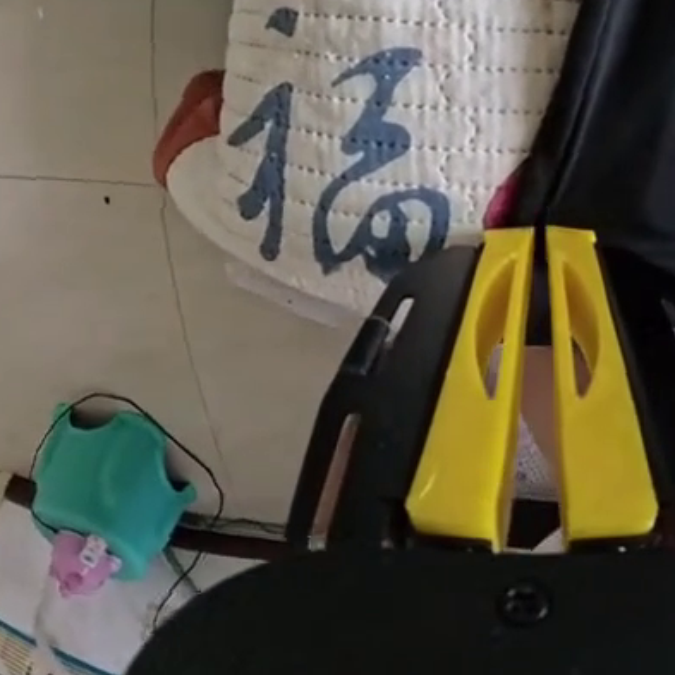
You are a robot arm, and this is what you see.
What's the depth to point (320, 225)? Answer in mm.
The depth is 184 mm.
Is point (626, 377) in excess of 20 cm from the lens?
No.
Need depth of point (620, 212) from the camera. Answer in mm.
Roughly 149 mm.
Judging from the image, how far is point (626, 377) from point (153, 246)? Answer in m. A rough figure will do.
They're about 0.82 m apart.
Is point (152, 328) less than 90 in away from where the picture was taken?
Yes.
